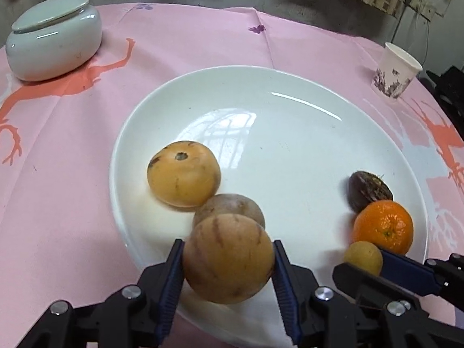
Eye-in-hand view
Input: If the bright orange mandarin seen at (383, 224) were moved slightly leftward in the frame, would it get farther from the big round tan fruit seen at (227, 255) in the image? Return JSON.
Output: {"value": "no"}
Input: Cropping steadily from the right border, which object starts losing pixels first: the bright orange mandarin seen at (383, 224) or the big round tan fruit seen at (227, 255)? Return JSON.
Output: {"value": "the bright orange mandarin"}
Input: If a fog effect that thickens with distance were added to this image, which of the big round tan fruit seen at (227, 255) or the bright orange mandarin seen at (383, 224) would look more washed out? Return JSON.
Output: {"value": "the bright orange mandarin"}
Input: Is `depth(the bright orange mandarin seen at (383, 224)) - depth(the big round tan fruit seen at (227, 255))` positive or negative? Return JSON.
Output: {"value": "positive"}
